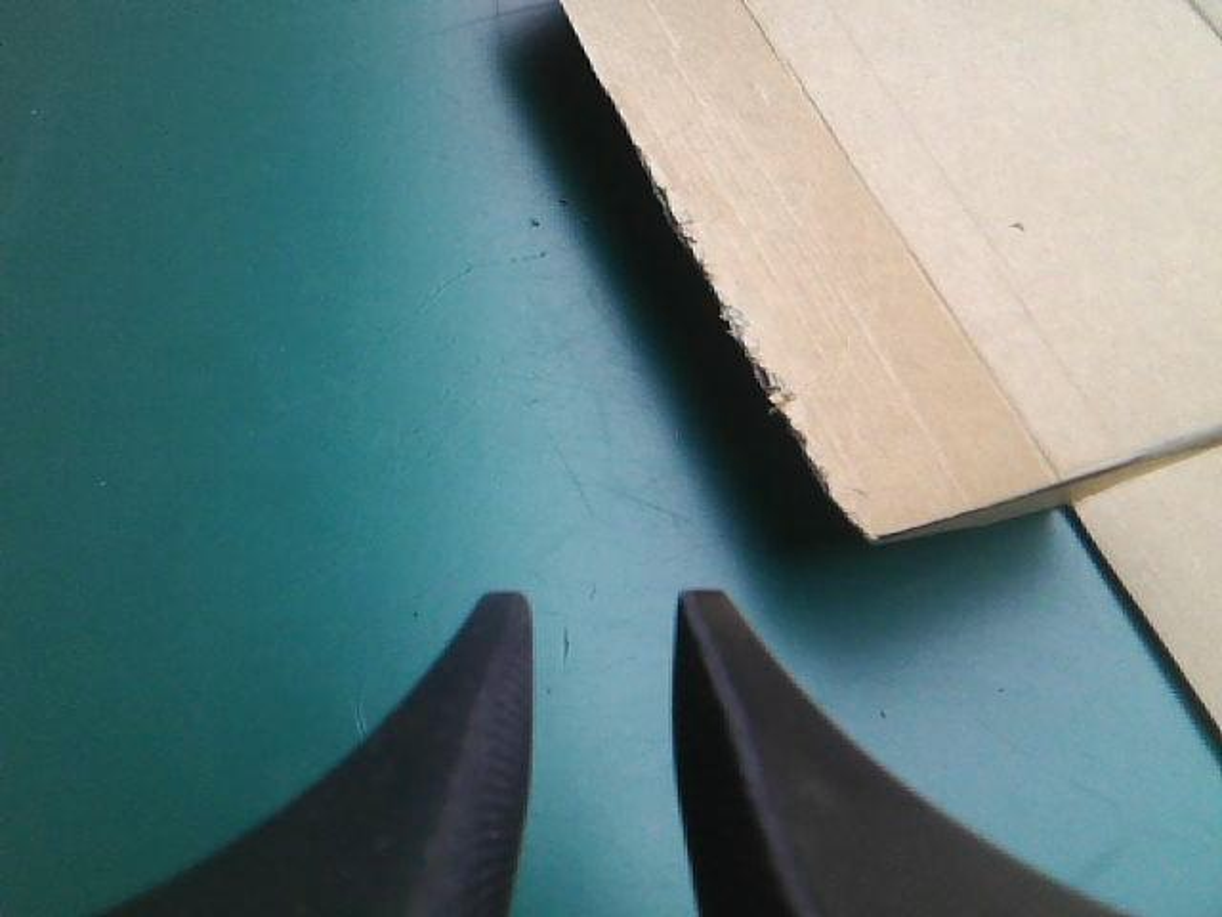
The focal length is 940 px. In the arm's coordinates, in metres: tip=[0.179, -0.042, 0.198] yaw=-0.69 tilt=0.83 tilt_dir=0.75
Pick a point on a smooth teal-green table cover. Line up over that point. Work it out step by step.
Smooth teal-green table cover: at (367, 352)
Spot straight below the gripper: (543, 773)
Gap right in the image ≈ -0.054 m
Gap up in the image ≈ 0.120 m
Image right, in the arm's axes = (cos(yaw), sin(yaw)) = (cos(-0.69), sin(-0.69)) = (0.771, -0.637)
Image up, in the arm's axes = (-sin(yaw), cos(yaw)) = (0.637, 0.771)
Move = gap right · image right + gap up · image up = -0.054 · (0.771, -0.637) + 0.120 · (0.637, 0.771) = (0.035, 0.127) m
Target = tip + move = (0.179, -0.042) + (0.035, 0.127) = (0.214, 0.085) m
Length of the move = √(0.035² + 0.127²) = 0.132 m
Lined up before the move (within 0.02 m)? 0.132 ≥ 0.02, so no
